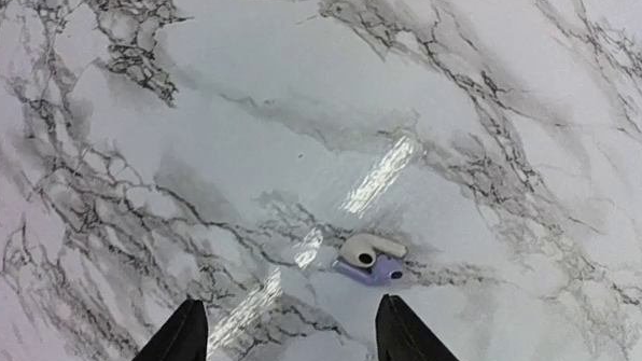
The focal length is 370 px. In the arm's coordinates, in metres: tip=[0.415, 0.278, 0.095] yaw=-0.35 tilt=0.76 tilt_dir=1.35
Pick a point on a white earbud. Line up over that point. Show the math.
White earbud: pixel (359, 250)
Spot straight below the gripper: (311, 284)
Error right in the picture ≈ 0.023 m
Error up in the picture ≈ 0.017 m
Picture right, in the arm's axes = (cos(yaw), sin(yaw)) = (cos(-0.35), sin(-0.35)) = (0.939, -0.343)
Picture up, in the arm's axes = (-sin(yaw), cos(yaw)) = (0.343, 0.939)
Move = error right × picture right + error up × picture up = 0.023 × (0.939, -0.343) + 0.017 × (0.343, 0.939) = (0.027, 0.008) m
Target = tip + move = (0.415, 0.278) + (0.027, 0.008) = (0.442, 0.286) m
Distance to move = √(0.027² + 0.008²) = 0.028 m
Lined up before moving (within 0.02 m)? 0.028 ≥ 0.02, so no
